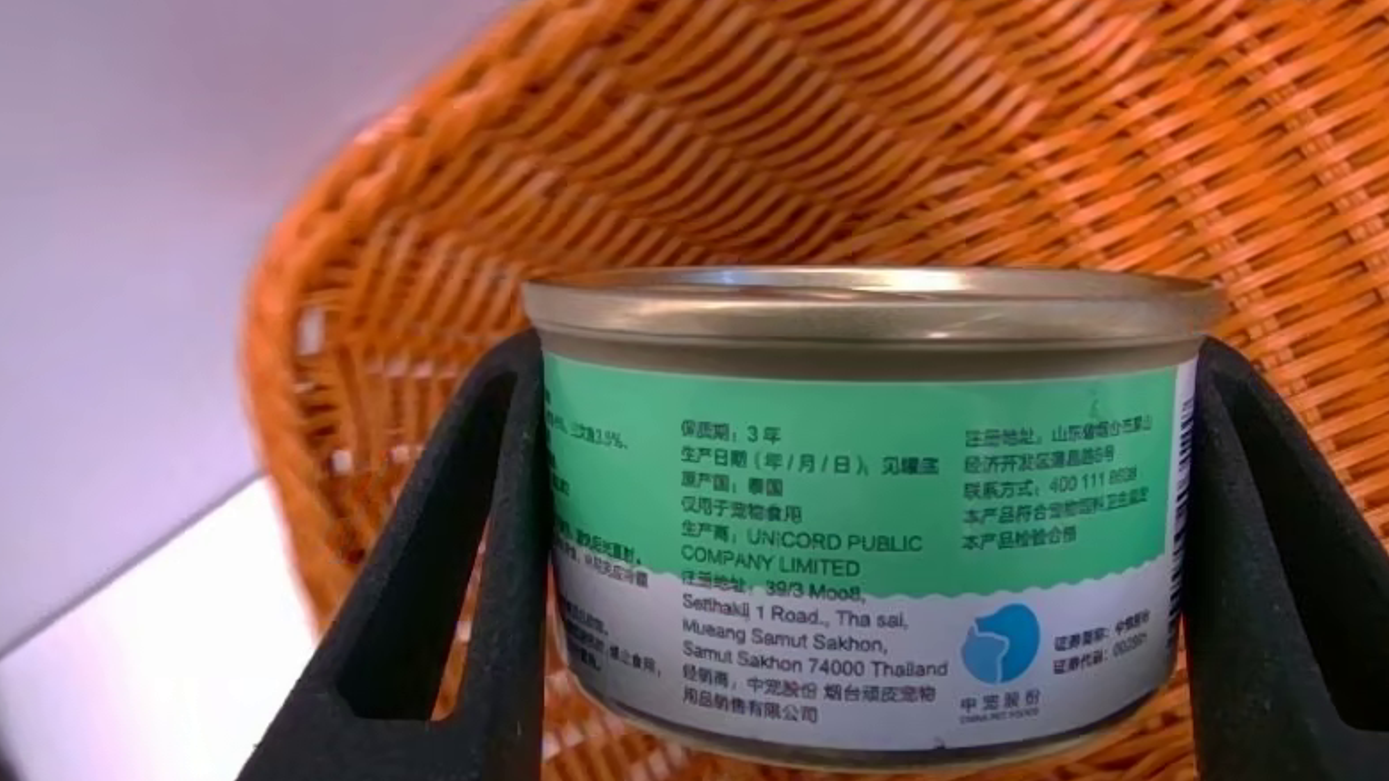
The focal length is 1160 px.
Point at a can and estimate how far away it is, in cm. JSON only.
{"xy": [863, 515], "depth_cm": 9.2}
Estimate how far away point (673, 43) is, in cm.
19.3
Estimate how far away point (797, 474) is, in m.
0.092
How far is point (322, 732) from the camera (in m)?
0.081
